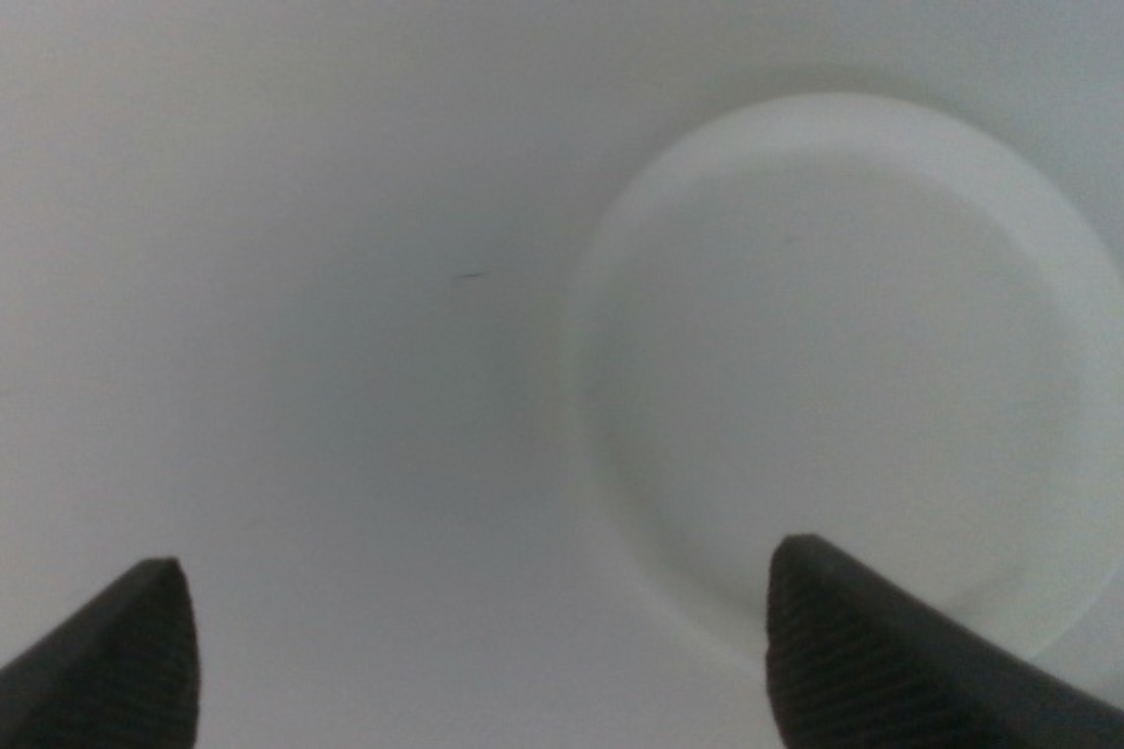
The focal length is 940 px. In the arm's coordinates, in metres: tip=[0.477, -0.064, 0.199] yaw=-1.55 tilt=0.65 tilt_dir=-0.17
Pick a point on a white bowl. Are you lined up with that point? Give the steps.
White bowl: at (833, 375)
Where the gripper would land if lowered vertically: (397, 631)
Gap right in the picture ≈ 0.144 m
Gap up in the picture ≈ 0.078 m
Picture right, in the arm's axes = (cos(yaw), sin(yaw)) = (cos(-1.55), sin(-1.55)) = (0.021, -1.000)
Picture up, in the arm's axes = (-sin(yaw), cos(yaw)) = (1.000, 0.021)
Move = gap right · picture right + gap up · picture up = 0.144 · (0.021, -1.000) + 0.078 · (1.000, 0.021) = (0.081, -0.142) m
Goal = tip + move = (0.477, -0.064) + (0.081, -0.142) = (0.558, -0.206) m
Length of the move = √(0.081² + (-0.142)²) = 0.163 m
Lined up (within 0.02 m)? 0.163 ≥ 0.02, so no
